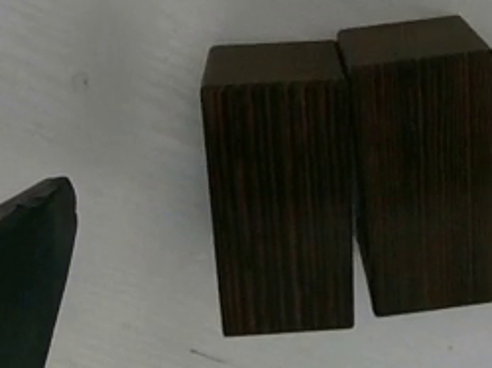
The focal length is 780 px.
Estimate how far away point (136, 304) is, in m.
0.198
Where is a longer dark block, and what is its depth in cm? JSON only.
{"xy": [424, 75], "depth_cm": 15.2}
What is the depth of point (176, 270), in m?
0.195
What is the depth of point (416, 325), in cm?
20.5
